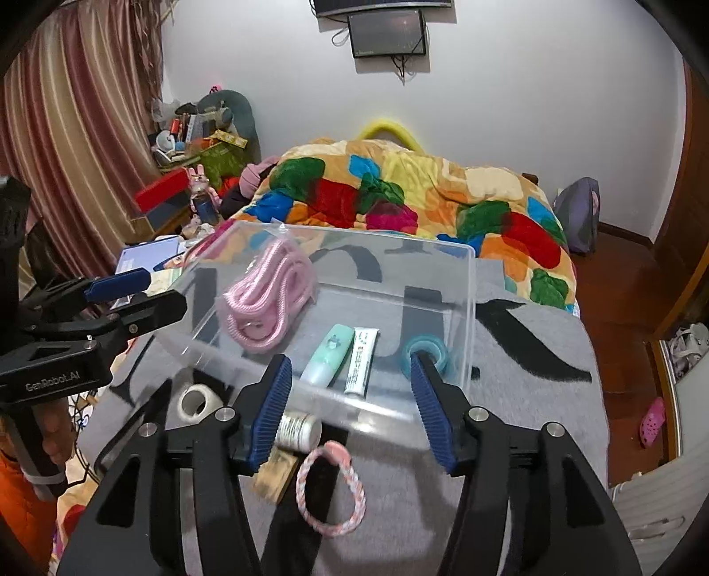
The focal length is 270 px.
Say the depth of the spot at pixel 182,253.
78.1 centimetres
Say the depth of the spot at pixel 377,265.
26.8 centimetres
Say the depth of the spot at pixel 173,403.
21.3 centimetres
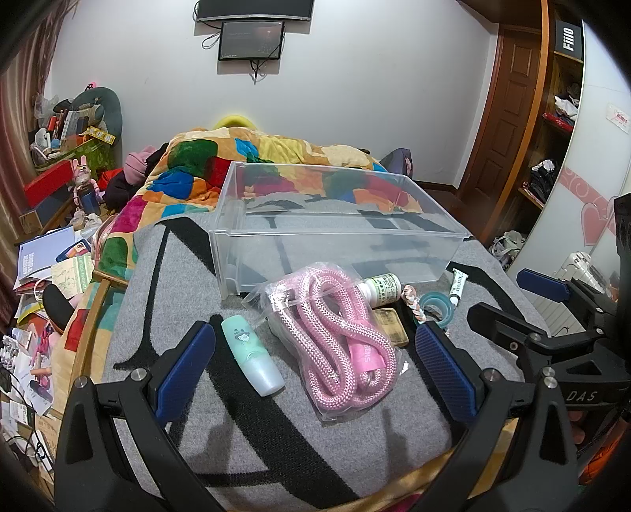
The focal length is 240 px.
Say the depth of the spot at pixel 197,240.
27.0 centimetres
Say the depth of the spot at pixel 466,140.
193.7 centimetres
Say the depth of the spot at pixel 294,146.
85.2 centimetres
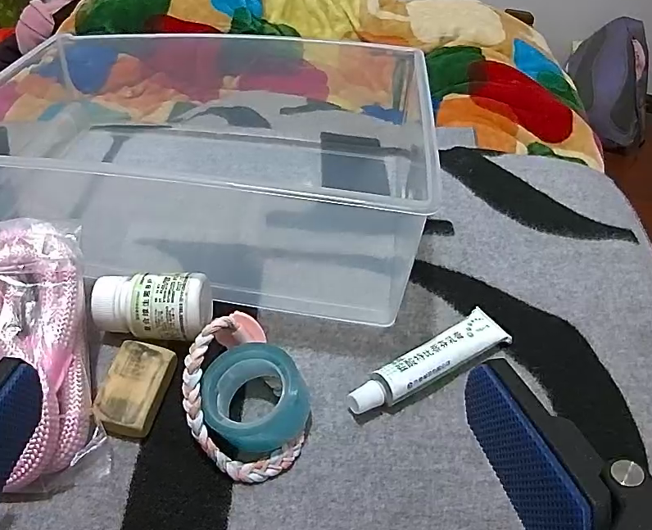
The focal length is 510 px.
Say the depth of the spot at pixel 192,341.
20.6 centimetres
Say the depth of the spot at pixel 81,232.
21.1 centimetres
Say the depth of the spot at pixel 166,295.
19.8 centimetres
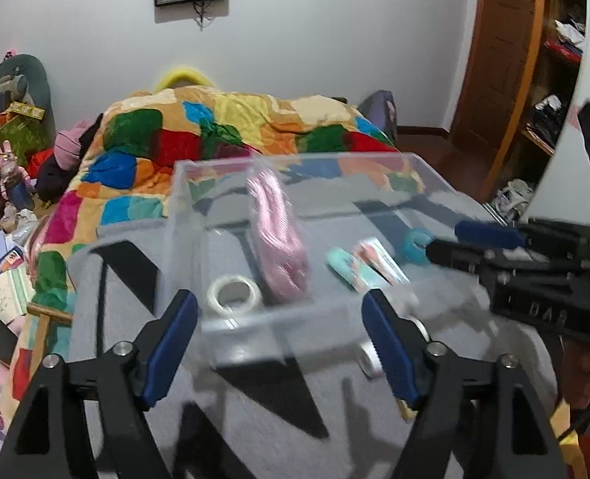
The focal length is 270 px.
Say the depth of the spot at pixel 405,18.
133.2 centimetres
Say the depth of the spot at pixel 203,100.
69.2 centimetres
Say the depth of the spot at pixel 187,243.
20.5 centimetres
